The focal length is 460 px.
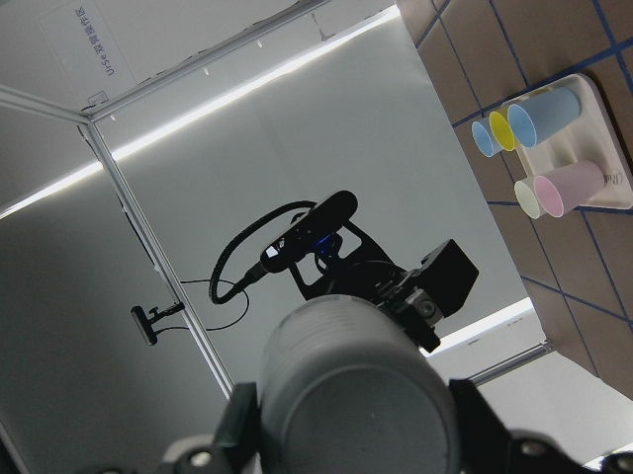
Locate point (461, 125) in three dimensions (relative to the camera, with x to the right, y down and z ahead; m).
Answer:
(0.380, -0.297, 1.225)

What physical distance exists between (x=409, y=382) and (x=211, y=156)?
2.581m

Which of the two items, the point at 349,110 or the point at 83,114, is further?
the point at 349,110

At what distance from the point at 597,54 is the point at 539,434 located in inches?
26.32

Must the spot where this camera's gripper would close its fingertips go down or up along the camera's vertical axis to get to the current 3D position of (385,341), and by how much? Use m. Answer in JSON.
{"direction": "up", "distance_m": 0.028}

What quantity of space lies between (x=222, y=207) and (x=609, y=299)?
2.068m

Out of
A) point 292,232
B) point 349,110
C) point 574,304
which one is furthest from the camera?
point 349,110

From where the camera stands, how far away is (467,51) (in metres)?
0.990

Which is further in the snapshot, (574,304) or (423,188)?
(423,188)

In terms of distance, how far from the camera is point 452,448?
129 mm

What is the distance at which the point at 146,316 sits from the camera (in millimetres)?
1438

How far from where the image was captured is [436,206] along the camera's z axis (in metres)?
2.601

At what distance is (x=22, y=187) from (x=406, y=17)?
2.317 m

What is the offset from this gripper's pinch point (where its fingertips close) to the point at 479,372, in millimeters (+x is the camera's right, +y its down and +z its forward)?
(476, 355, 1237)

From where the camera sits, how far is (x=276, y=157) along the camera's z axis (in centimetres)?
258.0

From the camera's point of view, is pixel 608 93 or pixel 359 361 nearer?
pixel 359 361

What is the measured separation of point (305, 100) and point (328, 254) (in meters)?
2.322

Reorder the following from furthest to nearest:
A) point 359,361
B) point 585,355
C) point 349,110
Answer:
point 349,110
point 585,355
point 359,361

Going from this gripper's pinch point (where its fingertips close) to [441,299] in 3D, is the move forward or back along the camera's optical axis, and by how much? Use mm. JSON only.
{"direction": "forward", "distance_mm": 97}

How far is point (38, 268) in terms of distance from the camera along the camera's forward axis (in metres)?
2.601

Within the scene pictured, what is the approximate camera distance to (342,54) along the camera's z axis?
250.6cm

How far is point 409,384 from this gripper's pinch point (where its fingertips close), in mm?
39

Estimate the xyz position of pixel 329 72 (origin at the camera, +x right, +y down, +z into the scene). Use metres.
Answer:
(0.062, -0.903, 2.519)

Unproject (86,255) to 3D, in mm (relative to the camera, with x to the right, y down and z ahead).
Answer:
(-1305, 102, 2586)

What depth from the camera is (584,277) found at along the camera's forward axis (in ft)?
3.157

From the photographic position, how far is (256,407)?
0.481 feet
